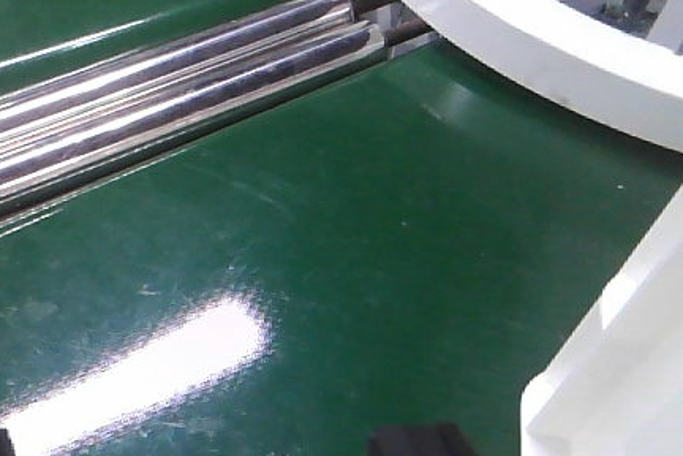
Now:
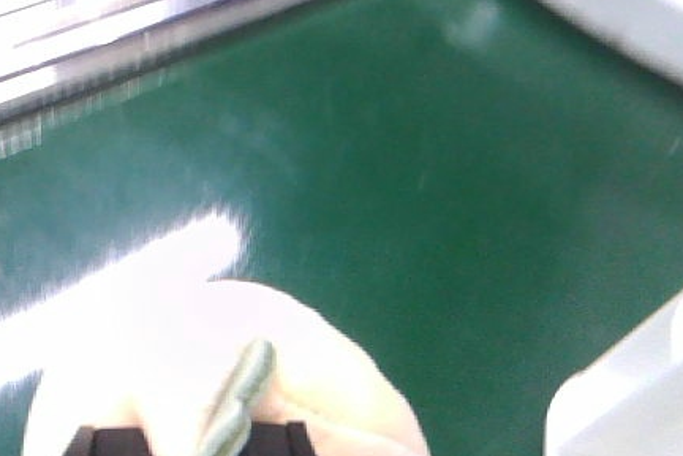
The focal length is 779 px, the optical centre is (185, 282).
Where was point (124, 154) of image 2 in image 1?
[152, 212]
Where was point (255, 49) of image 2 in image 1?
[259, 125]
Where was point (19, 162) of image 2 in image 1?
[65, 221]
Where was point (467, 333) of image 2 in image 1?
[449, 343]
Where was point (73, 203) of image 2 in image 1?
[112, 252]
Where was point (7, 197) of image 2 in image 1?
[57, 249]
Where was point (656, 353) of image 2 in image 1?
[589, 329]
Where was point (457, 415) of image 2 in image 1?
[444, 410]
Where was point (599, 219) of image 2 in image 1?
[558, 248]
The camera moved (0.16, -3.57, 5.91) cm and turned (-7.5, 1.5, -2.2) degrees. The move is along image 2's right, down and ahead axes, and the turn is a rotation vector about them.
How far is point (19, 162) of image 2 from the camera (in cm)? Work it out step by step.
Same point in image 1: (65, 221)
Lens distortion: small
Corrected for the turn = (65, 221) rotated by (7.5, -1.5, 2.2) degrees = (46, 111)
Disparity in y = 111 - 162 = -51 px
Pixels from centre = 111 - 282 = -171 px
Depth = (focal length * move down - pixels from centre * move ahead) / disparity = (779 * (-3.57) - (-171) * 5.91) / (-51) = (-2781.03 - (-1010.61)) / (-51) = -1770.42 / (-51) = 34.7 cm
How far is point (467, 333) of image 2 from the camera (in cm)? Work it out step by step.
Same point in image 1: (449, 343)
Lens distortion: small
Corrected for the turn = (449, 343) rotated by (7.5, -1.5, 2.2) degrees = (425, 250)
Disparity in y = 250 - 333 = -83 px
Pixels from centre = 250 - 282 = -32 px
Depth = (focal length * move down - pixels from centre * move ahead) / disparity = (779 * (-3.57) - (-32) * 5.91) / (-83) = (-2781.03 - (-189.12)) / (-83) = -2591.91 / (-83) = 31.2 cm
